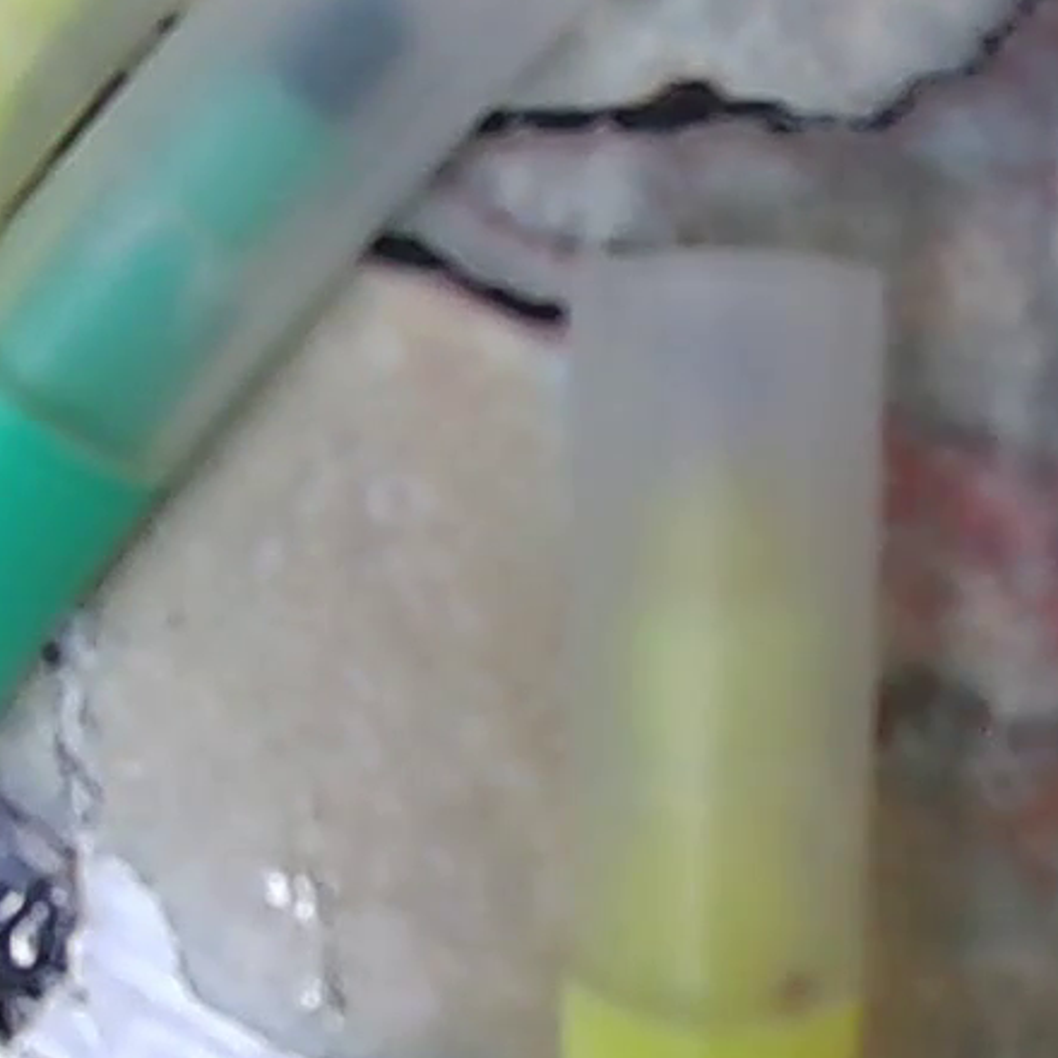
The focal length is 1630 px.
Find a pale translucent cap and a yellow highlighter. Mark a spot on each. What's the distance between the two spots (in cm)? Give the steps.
Pale translucent cap: at (227, 191), depth ≈ 7.2 cm
Yellow highlighter: at (729, 378), depth ≈ 7.2 cm
Difference across the image ≈ 2.5 cm
Depth difference = 7.2 − 7.2 = 0.0 cm
Distance = √(difference across the image² + depth difference²) = √(2.5² + 0.0²) = 2.5 cm
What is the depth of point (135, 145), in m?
0.07
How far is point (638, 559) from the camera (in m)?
0.07
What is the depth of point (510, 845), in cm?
8.7
